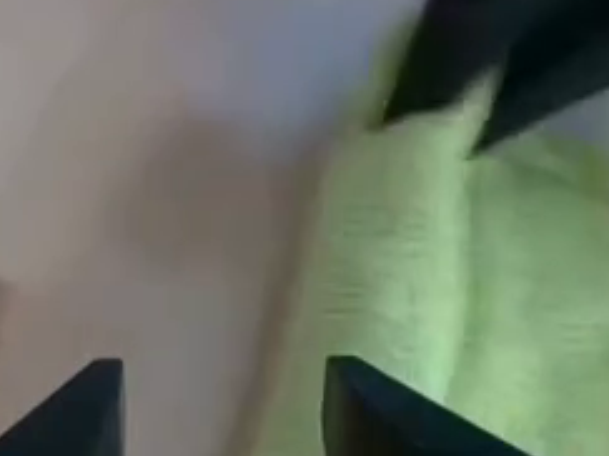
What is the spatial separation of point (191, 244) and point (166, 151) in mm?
27

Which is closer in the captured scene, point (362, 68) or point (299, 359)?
point (299, 359)

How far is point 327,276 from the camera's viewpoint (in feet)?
0.628

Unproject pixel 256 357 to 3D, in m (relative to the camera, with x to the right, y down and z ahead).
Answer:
(-0.011, 0.028, 0.178)

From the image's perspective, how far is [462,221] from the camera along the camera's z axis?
0.700 feet

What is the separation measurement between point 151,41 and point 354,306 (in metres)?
0.092

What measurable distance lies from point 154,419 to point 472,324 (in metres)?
0.082

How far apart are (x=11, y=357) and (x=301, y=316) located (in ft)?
0.215

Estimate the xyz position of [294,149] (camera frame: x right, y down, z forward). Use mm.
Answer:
(-4, -20, 217)

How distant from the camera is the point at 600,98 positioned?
0.274m

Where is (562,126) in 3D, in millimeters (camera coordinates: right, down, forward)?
(74, -30, 259)

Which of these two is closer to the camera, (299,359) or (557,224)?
(299,359)

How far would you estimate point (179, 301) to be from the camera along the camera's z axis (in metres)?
0.177

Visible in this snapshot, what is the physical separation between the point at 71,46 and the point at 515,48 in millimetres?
116

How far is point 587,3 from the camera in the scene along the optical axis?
0.222 metres

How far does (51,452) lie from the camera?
0.073m

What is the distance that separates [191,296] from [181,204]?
25mm

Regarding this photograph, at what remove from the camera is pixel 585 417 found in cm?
20.4

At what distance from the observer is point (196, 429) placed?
163mm

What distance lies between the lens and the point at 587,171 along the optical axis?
253mm
